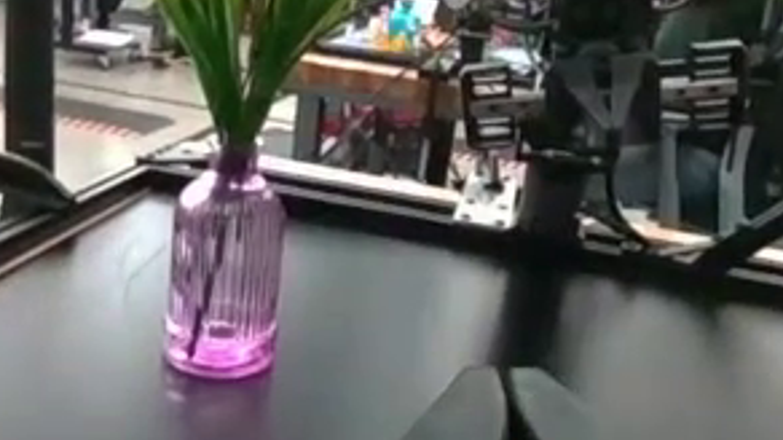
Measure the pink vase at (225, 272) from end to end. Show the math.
Physical span ≈ 12.4 cm
Opposite edges: (217, 376), (235, 151)
Apparent span = sqrt((235 - 217)^2 + (376 - 151)^2) = 226 px
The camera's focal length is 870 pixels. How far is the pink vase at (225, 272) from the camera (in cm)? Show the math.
Depth = focal length * physical span / apparent span = 870 * 12.4 / 226 = 47.7 cm
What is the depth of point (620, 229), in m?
0.774
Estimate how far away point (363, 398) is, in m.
0.480
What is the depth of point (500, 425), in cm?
8.6
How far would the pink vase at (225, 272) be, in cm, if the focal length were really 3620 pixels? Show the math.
Depth = focal length * physical span / apparent span = 3620 * 12.4 / 226 = 198.6 cm
